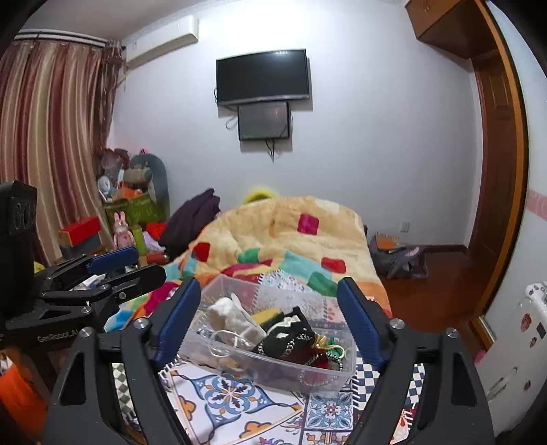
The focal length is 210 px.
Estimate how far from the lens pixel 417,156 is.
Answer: approx. 1.36 m
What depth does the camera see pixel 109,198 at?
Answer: approx. 1.50 m
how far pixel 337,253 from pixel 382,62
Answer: approx. 1.63 m
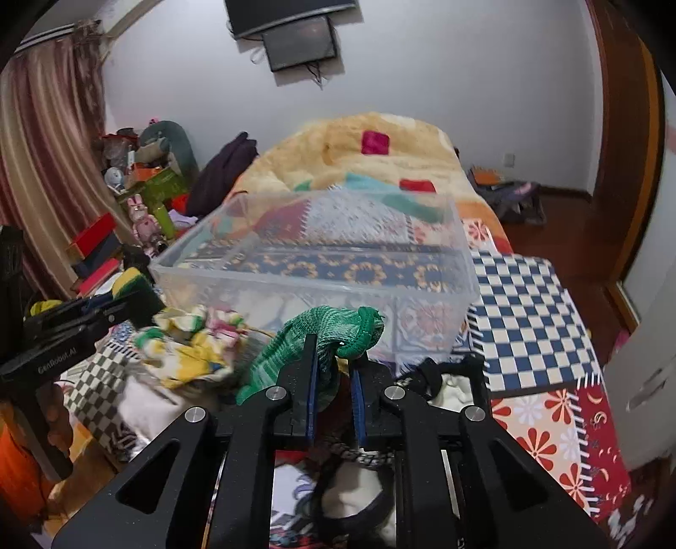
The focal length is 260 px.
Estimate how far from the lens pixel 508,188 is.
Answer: approx. 1.09 m
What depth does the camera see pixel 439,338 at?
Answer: approx. 0.16 m
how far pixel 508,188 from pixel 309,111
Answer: approx. 1.23 m
